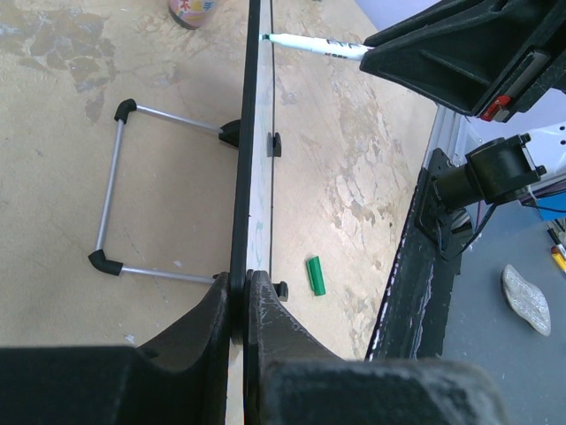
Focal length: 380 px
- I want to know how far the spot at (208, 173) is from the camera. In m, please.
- Approximately 0.37 metres.
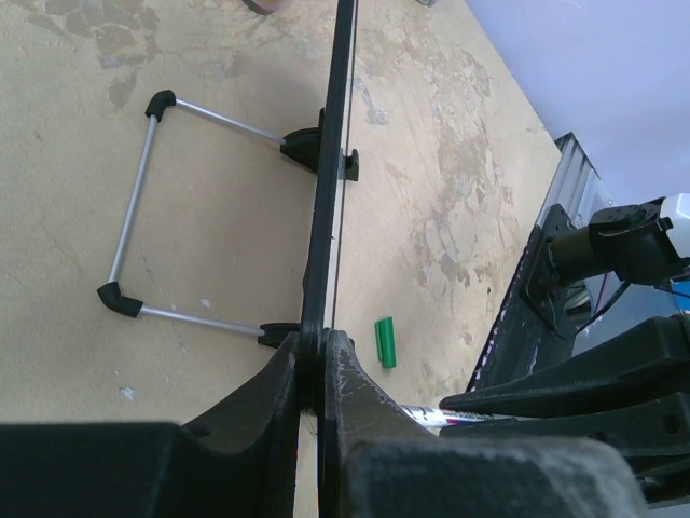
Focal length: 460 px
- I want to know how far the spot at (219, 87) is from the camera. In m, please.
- Approximately 0.36 metres.
